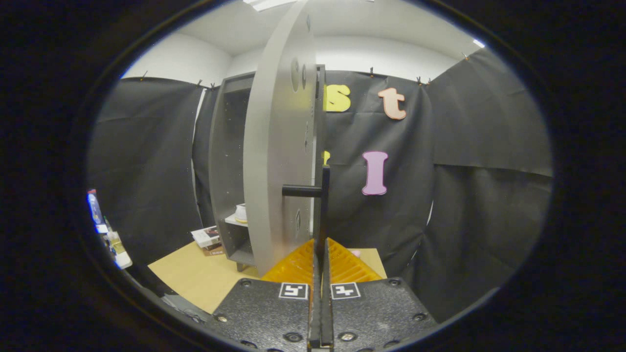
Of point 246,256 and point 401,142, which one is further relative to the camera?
point 401,142

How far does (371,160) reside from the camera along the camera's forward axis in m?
0.408

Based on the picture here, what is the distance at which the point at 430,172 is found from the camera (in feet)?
1.228

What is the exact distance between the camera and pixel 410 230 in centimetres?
40.3

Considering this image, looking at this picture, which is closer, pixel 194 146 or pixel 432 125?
pixel 432 125

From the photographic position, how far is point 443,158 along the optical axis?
329mm

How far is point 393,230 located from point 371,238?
0.074 meters

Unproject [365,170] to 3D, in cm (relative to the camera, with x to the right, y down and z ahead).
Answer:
(13.1, -2.1, 41.6)

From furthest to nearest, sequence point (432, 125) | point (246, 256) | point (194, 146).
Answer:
point (194, 146), point (432, 125), point (246, 256)

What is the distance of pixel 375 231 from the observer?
428 millimetres

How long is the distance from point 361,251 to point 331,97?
52.2 centimetres

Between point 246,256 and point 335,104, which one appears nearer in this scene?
point 246,256

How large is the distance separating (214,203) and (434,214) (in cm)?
55.3

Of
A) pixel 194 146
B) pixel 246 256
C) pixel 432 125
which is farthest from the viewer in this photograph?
pixel 194 146

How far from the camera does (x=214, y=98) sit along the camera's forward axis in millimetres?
476

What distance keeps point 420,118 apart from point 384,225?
38.9cm

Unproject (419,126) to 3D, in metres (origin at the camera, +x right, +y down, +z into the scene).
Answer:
(0.301, -0.171, 0.368)

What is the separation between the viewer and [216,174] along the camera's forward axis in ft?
0.780

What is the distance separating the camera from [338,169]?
42.5 centimetres

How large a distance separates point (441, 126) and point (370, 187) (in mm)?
307

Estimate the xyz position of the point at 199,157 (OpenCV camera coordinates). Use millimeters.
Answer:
(-492, -98, 515)

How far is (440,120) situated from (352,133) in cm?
28.2

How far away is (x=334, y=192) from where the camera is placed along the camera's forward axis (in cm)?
43.3
